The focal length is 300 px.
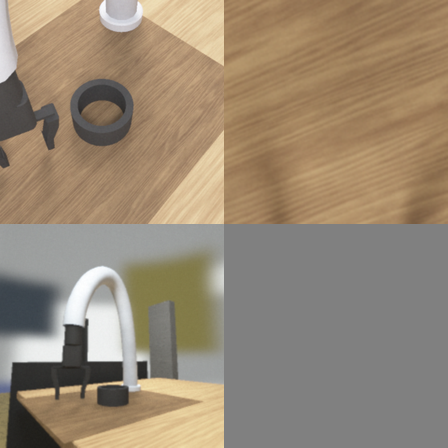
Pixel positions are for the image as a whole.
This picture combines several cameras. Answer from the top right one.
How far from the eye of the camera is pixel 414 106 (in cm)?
14.4

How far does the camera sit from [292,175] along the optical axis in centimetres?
15.5

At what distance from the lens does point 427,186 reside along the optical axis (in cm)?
15.2

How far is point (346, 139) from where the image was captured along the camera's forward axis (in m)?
0.149

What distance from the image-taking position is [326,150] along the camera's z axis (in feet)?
0.496

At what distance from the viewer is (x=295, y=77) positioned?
0.472 ft
